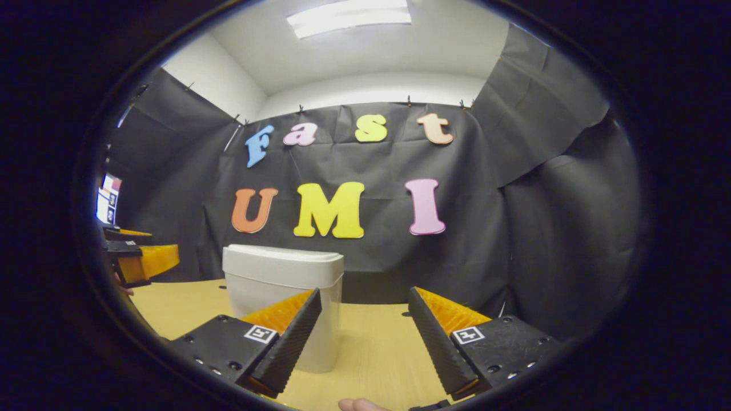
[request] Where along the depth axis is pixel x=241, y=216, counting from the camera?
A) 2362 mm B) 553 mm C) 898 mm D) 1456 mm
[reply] C
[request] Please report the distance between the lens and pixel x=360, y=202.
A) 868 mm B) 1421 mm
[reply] A
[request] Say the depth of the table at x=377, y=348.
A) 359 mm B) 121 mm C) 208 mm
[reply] A
